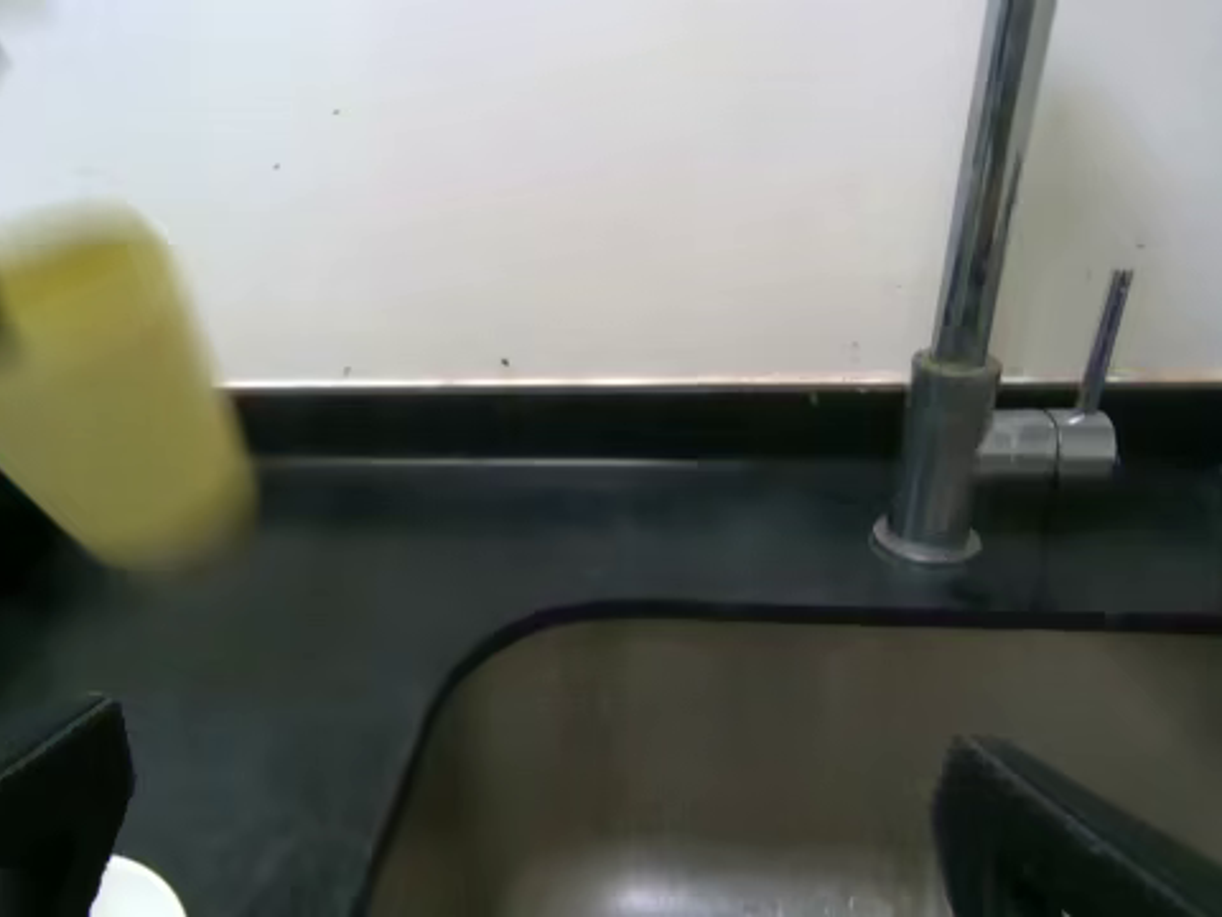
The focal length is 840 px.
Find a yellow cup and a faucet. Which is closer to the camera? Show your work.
Yellow cup: at (72, 390), depth ≈ 22.4 cm
Faucet: at (968, 441), depth ≈ 36.5 cm
Depths: 22.4 < 36.5
Closer: yellow cup
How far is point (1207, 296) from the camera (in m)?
0.43
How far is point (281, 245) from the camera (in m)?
0.49
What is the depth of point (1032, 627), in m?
0.35
